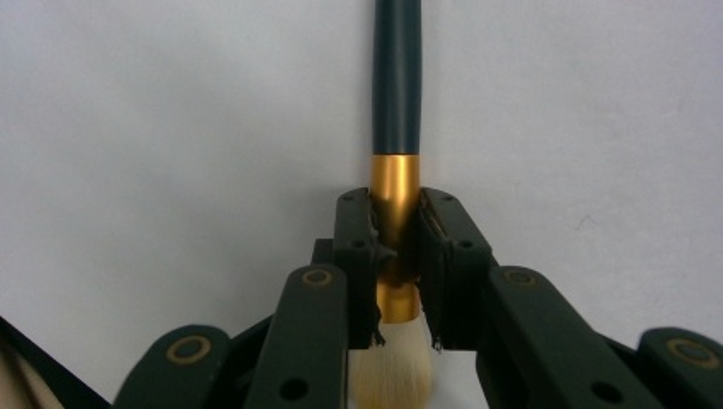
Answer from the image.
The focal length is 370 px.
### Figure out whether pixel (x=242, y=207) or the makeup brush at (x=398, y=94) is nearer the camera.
The makeup brush at (x=398, y=94).

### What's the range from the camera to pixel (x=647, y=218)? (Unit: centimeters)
About 10.9 centimeters.

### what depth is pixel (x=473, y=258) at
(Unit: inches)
About 2.8 inches.

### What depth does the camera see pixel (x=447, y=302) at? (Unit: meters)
About 0.073 meters.

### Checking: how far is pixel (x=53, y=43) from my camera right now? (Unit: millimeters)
About 104 millimeters.

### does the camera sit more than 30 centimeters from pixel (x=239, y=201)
No.

